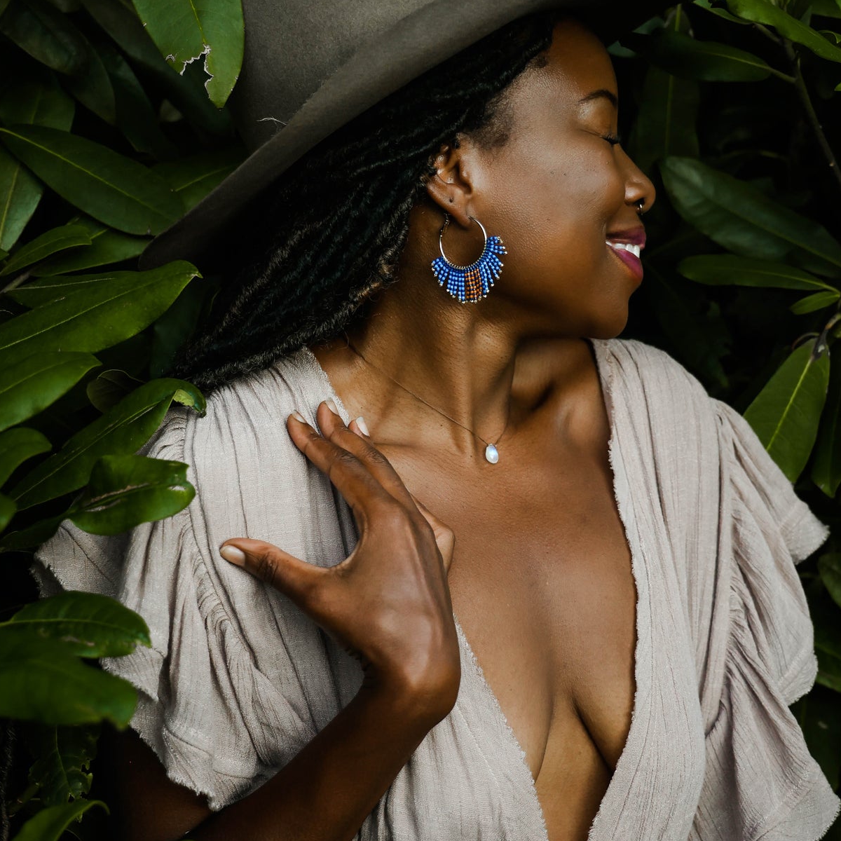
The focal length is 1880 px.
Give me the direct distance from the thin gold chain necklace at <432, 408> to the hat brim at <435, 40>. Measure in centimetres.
around 21.4 cm

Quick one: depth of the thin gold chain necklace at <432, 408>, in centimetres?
around 105.8 cm

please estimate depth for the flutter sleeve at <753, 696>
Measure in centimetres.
around 105.6 cm

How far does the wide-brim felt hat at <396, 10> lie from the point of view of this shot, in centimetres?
around 98.8 cm

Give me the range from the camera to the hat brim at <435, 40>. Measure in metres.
around 0.960 m

